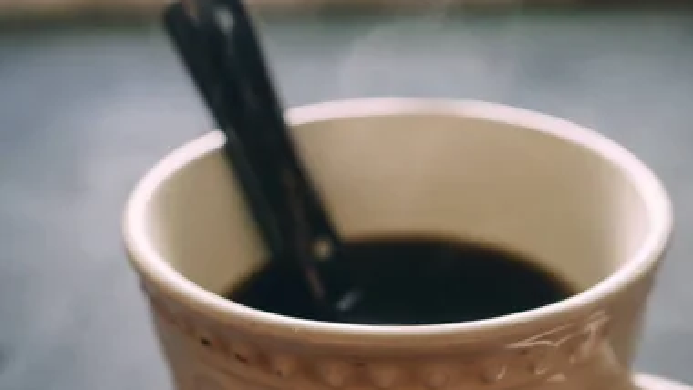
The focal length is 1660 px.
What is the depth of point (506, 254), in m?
0.34
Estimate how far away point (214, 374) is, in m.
0.27
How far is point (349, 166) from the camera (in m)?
0.34
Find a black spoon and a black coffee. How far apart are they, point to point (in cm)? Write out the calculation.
Black spoon: at (259, 139), depth ≈ 31.5 cm
Black coffee: at (414, 285), depth ≈ 33.4 cm
Difference across the image ≈ 4.0 cm
Depth difference = 33.4 − 31.5 = 1.9 cm
Distance = √(difference across the image² + depth difference²) = √(4.0² + 1.9²) = 4.4 cm
